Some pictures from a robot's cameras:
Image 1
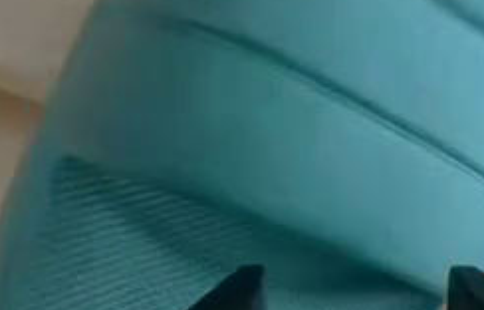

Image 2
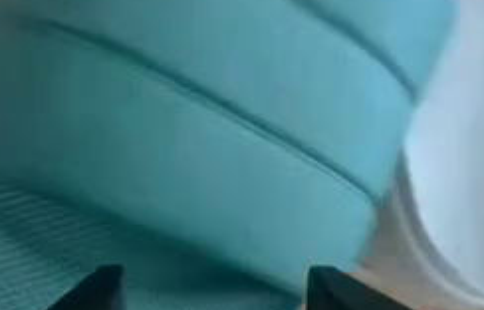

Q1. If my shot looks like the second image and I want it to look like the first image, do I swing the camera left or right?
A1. left

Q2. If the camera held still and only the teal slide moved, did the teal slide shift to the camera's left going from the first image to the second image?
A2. yes

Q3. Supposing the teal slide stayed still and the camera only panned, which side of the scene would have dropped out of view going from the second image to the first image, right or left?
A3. right

